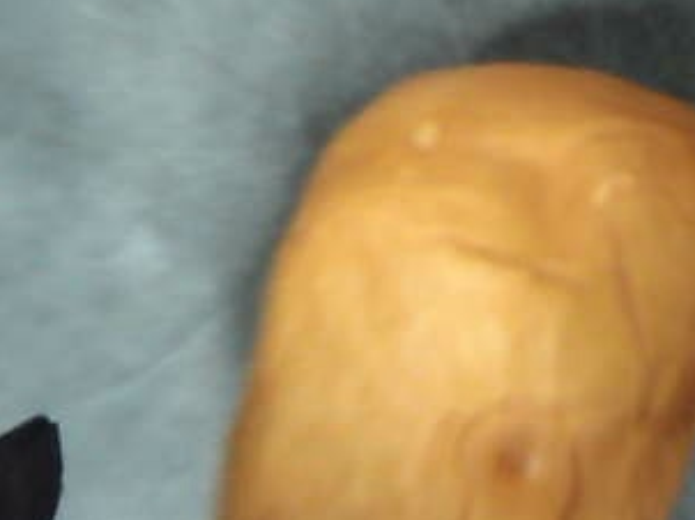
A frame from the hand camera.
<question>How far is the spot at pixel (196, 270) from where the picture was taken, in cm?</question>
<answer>14.6 cm</answer>
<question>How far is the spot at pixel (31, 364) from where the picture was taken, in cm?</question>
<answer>15.8 cm</answer>
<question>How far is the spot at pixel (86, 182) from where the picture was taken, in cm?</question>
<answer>14.7 cm</answer>
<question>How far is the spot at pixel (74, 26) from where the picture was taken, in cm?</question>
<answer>14.2 cm</answer>
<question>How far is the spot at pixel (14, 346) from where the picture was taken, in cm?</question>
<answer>15.7 cm</answer>
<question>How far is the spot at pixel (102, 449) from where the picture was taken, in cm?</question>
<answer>15.9 cm</answer>
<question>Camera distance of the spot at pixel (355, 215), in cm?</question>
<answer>9.6 cm</answer>
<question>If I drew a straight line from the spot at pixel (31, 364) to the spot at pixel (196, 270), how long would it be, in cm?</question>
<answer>3.1 cm</answer>
